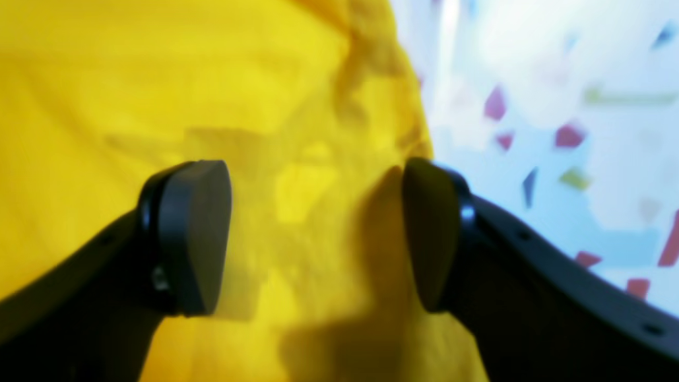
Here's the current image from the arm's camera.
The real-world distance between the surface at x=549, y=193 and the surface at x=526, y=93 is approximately 3.1 centimetres.
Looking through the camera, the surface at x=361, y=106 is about 11.1 centimetres away.
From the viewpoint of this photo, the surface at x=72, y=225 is 12.3 centimetres away.
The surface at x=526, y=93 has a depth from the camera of 10.9 centimetres.
